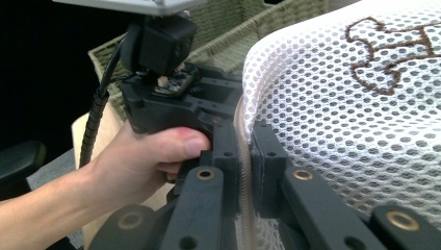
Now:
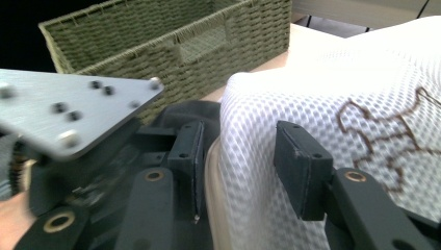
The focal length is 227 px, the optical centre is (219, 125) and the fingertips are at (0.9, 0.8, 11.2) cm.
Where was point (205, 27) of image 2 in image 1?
[237, 37]
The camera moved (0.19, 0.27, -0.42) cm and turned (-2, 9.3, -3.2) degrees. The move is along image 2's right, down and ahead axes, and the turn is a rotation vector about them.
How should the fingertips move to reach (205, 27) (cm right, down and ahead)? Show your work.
In image 1: (237, 37)
Lens distortion: small
With the camera's turn undone = (237, 37) rotated by (2, -9.3, 3.2) degrees = (205, 28)
Disparity in y = 28 - 27 = 1 px, too small to triangulate
Depth ~ 31.8 cm
Right of the camera = (x - centre x) * depth / focal length = (205 - 219) * 31.8 / 227 = -2.0 cm
Down from the camera = (y - centre y) * depth / focal length = (27 - 125) * 31.8 / 227 = -13.7 cm
From the fingertips = (right, down, depth) - fingertips = (-2.0, -13.7, 31.8) - (0.9, 0.8, 11.2) = (-2.9, -14.5, 20.6) cm
Between the fingers? no
